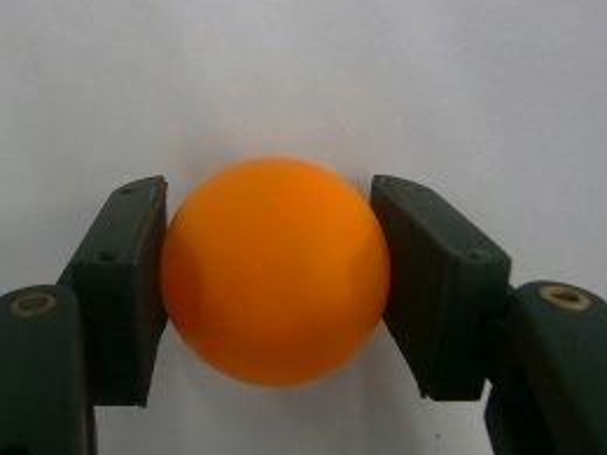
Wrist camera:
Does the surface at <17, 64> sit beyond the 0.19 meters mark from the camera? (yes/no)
No
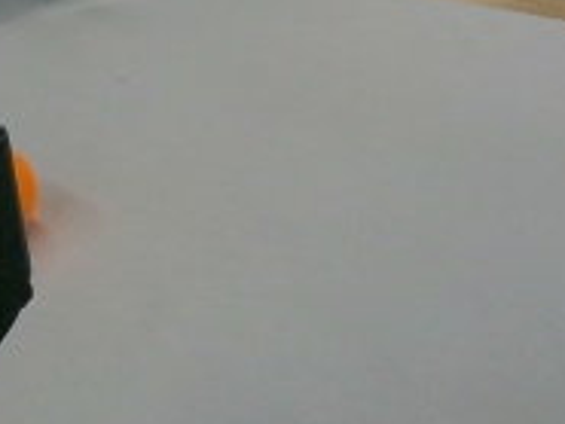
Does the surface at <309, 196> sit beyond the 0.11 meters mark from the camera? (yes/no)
Yes
